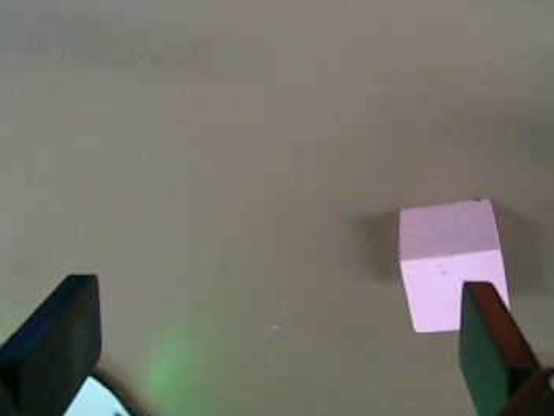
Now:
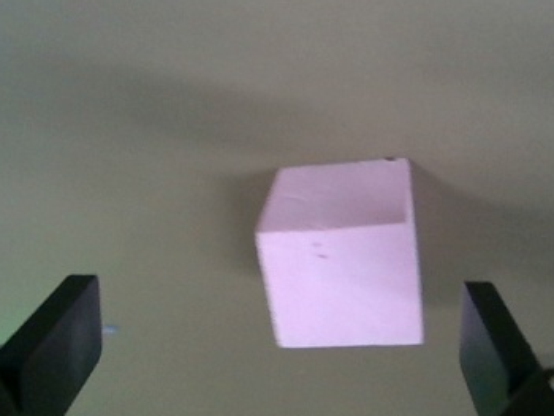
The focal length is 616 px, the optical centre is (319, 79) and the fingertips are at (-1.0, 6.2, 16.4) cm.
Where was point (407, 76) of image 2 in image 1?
[487, 145]
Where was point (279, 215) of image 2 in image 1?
[410, 247]
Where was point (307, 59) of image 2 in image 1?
[417, 137]
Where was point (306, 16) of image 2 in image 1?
[415, 110]
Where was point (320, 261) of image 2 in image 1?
[442, 276]
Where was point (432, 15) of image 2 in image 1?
[503, 107]
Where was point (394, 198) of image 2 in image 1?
[487, 231]
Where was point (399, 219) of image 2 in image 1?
[493, 246]
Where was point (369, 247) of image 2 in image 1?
[474, 266]
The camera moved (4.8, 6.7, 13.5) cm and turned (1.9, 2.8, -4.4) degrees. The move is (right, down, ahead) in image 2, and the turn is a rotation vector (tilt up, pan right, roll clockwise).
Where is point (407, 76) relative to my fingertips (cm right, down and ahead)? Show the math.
Match in image 1: (487, 145)
Lens distortion: small
With the camera's turn undone = (487, 145) rotated by (-1.9, -2.8, 4.4) degrees = (449, 176)
Shift in y = 176 − 76 = 100 px
Pixels from centre = 176 − 79 = 97 px
Depth = (focal length × move down − pixels from centre × move ahead) / shift = (616 × 6.7 − 97 × 13.5) / 100 = (4127.2 − 1309.5) / 100 = 2817.7 / 100 = 28.2 cm
Right of the camera = (x − centre x) × depth / focal length = (407 − 319) × 28.2 / 616 = 4.0 cm
Down from the camera = (y − centre y) × depth / focal length = (76 − 79) × 28.2 / 616 = -0.1 cm
From the fingertips = (right, down, depth) − fingertips = (4.0, -0.1, 28.2) − (-1.0, 6.2, 16.4) = (5.0, -6.3, 11.8) cm
Would closing now pinch that exact spot? no
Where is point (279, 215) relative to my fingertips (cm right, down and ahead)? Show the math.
Match in image 1: (410, 247)
Lens distortion: small
With the camera's turn undone = (410, 247) rotated by (-1.9, -2.8, 4.4) degrees = (366, 274)
Shift in x = 366 − 279 = 87 px
Pixels from centre = 366 − 319 = 47 px
Depth = (focal length × move right − pixels from centre × move ahead) / shift = (616 × 4.8 − 47 × 13.5) / 87 = (2956.8 − 634.5) / 87 = 2322.3 / 87 = 26.7 cm
Right of the camera = (x − centre x) × depth / focal length = (279 − 319) × 26.7 / 616 = -1.7 cm
Down from the camera = (y − centre y) × depth / focal length = (215 − 79) × 26.7 / 616 = 5.9 cm
From the fingertips = (right, down, depth) − fingertips = (-1.7, 5.9, 26.7) − (-1.0, 6.2, 16.4) = (-0.7, -0.3, 10.3) cm
Would closing now pinch that exact spot? no
